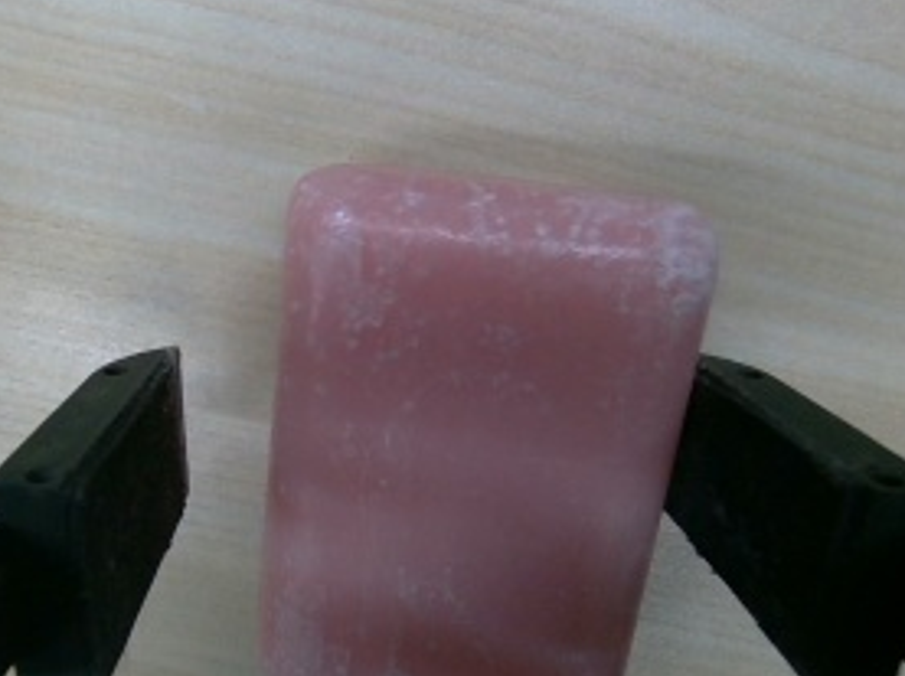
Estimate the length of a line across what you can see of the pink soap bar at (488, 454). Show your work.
True size ~ 4.7 cm
Edge pixels: (275, 427), (664, 477)
Size in pixels = sqrt((664 - 275)**2 + (477 - 427)**2) = 392 px
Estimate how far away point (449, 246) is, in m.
0.070
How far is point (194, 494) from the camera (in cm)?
12.6
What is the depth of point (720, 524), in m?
0.082
